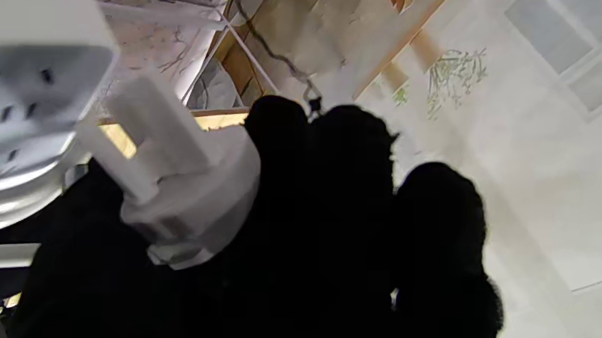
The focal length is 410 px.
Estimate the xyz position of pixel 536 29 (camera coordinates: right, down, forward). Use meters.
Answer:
(0.249, -0.149, 0.463)

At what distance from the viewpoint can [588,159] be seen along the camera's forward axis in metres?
0.442

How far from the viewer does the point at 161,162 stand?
82 millimetres

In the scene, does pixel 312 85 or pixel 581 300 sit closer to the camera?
pixel 581 300

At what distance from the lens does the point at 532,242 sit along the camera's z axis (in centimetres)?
49.3

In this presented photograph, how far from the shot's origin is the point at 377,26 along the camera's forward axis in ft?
2.018

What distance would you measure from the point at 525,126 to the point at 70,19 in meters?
0.495

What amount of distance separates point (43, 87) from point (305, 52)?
66.9cm

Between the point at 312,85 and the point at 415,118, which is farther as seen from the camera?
the point at 312,85

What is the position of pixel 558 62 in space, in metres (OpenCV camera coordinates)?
(0.264, -0.110, 0.451)

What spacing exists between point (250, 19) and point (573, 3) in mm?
574

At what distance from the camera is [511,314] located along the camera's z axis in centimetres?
52.5

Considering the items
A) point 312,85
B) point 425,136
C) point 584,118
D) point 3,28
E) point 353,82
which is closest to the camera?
point 3,28

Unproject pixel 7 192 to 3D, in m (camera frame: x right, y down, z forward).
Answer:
(-0.087, 0.007, 0.113)

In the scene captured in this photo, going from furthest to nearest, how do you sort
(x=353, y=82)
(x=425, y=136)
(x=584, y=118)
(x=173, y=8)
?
1. (x=353, y=82)
2. (x=425, y=136)
3. (x=173, y=8)
4. (x=584, y=118)

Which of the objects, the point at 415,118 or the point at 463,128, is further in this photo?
the point at 415,118

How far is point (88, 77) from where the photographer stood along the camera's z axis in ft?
0.339

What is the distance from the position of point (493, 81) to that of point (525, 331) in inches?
11.86

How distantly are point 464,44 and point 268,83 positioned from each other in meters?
0.412

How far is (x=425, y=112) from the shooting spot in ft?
1.887

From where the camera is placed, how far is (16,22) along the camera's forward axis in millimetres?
82

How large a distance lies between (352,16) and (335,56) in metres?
0.067

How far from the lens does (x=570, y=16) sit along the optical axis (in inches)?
17.25
